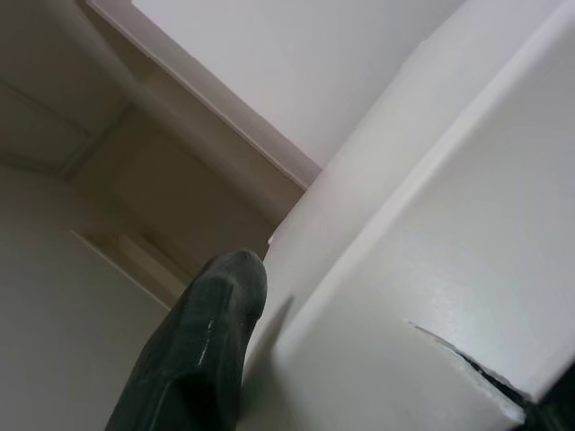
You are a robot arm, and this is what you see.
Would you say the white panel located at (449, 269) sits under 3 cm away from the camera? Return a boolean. False
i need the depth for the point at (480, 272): 6.1 cm.
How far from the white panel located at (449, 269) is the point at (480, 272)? 0.5 cm.
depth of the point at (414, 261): 6.4 cm.
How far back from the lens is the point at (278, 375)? 6.9 cm.
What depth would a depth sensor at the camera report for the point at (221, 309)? 6.6 cm.
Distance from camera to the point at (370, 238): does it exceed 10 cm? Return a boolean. False
